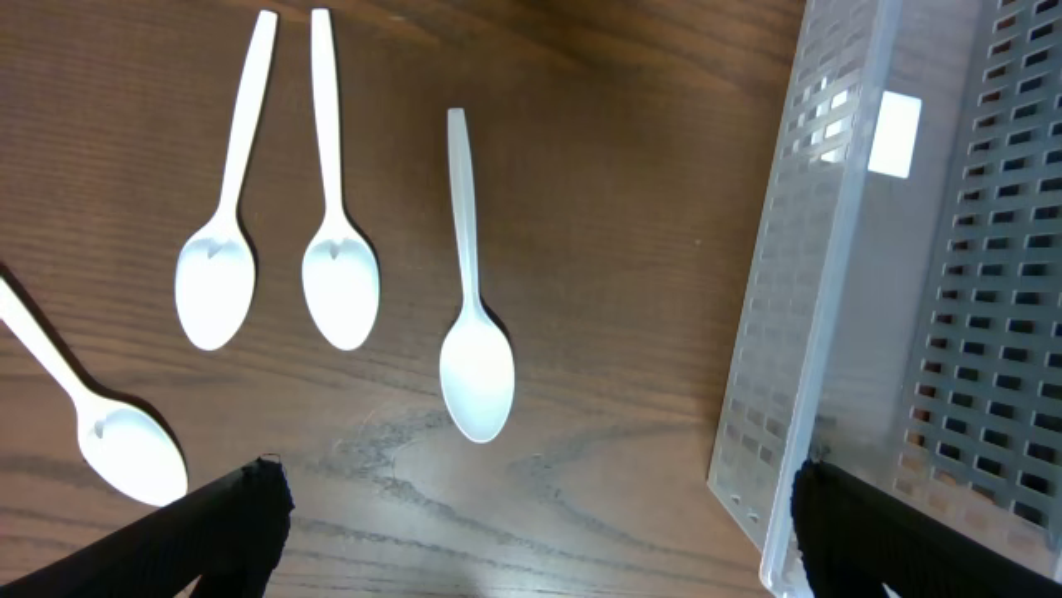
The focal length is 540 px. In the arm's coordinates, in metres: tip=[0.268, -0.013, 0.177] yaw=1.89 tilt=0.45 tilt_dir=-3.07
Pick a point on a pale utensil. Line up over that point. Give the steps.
Pale utensil: at (477, 371)
Where the gripper would land: (491, 358)
Error right in the picture ≈ -0.008 m
Error up in the picture ≈ -0.007 m
Picture right, in the arm's axes = (cos(yaw), sin(yaw)) = (cos(1.89), sin(1.89)) = (-0.314, 0.949)
Picture up, in the arm's axes = (-sin(yaw), cos(yaw)) = (-0.949, -0.314)
Move = error right · picture right + error up · picture up = -0.008 · (-0.314, 0.949) + (-0.007) · (-0.949, -0.314) = (0.009, -0.005) m
Target = tip + move = (0.268, -0.013) + (0.009, -0.005) = (0.277, -0.018) m
Length of the move = √(0.009² + (-0.005)²) = 0.010 m
Lined up before moving (within 0.02 m)? 0.010 < 0.02, so yes
